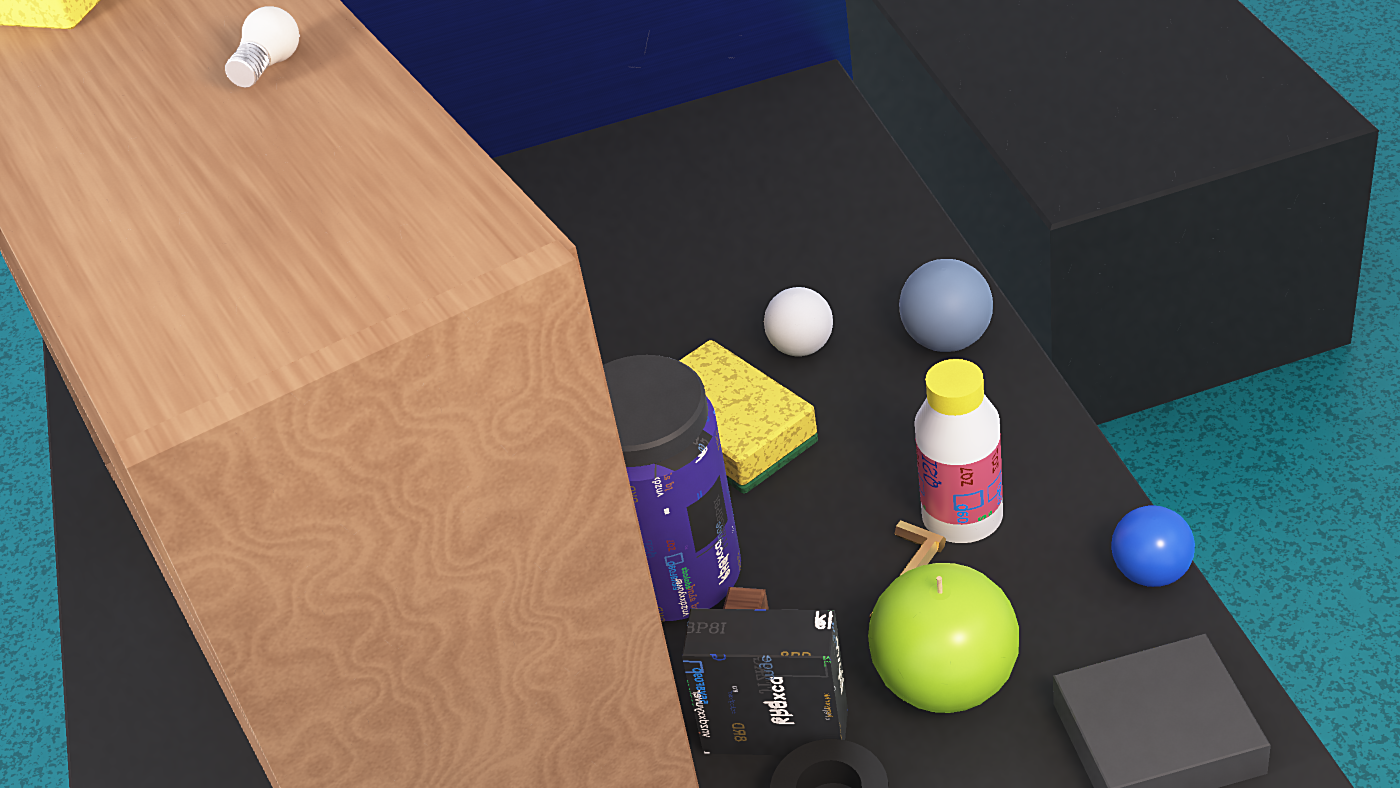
For the bottle seen at (959, 454) and the bulb seen at (262, 44), which is farther from the camera?
Answer: the bottle
For the spot at pixel (557, 740) and the ball seen at (1153, 546), which is farther from the camera?
Answer: the ball seen at (1153, 546)
For the spot at pixel (863, 487) and the spot at pixel (723, 59), which is farther from the camera?
Answer: the spot at pixel (723, 59)
